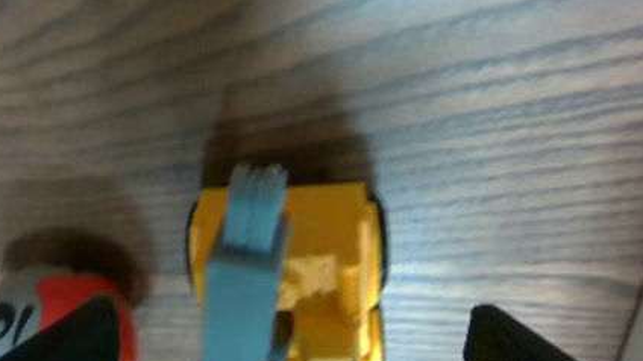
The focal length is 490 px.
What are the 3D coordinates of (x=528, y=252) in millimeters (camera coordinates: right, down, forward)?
(77, 26, 189)

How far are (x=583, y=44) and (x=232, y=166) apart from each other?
0.118 metres

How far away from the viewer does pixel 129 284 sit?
7.66 inches

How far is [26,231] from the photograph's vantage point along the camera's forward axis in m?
0.182

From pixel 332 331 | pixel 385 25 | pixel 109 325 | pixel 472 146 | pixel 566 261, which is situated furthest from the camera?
pixel 566 261

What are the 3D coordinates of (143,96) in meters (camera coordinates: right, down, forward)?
(-0.058, -0.028, 0.157)

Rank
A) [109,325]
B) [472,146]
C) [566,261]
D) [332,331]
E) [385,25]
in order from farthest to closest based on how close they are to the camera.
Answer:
[566,261], [472,146], [385,25], [332,331], [109,325]

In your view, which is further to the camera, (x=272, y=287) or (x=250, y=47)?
(x=250, y=47)

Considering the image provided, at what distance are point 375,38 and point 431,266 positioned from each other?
0.296 feet

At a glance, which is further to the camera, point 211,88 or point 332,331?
point 211,88

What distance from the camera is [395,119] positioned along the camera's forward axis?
0.532 feet

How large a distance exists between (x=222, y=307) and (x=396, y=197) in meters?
0.093

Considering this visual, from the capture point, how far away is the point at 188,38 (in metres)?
0.148

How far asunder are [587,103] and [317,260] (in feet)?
0.342

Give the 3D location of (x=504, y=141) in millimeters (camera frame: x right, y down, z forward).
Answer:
(61, -13, 167)

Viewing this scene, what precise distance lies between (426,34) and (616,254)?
11.3 centimetres

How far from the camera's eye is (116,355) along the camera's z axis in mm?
96

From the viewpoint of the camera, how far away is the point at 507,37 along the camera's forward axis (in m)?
0.149

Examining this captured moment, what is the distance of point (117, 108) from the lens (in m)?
0.159

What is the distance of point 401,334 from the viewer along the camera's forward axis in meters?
0.208

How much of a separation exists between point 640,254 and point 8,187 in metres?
0.234

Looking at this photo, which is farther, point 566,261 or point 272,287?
point 566,261

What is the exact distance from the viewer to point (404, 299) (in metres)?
0.199
